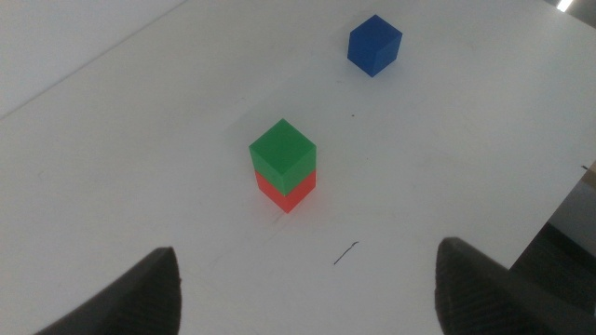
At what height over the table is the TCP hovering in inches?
~13.7 inches
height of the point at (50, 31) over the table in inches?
~3.9 inches
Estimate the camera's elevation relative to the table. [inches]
~18.4 inches
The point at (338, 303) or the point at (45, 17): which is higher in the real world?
the point at (45, 17)
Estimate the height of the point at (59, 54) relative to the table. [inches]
~2.4 inches
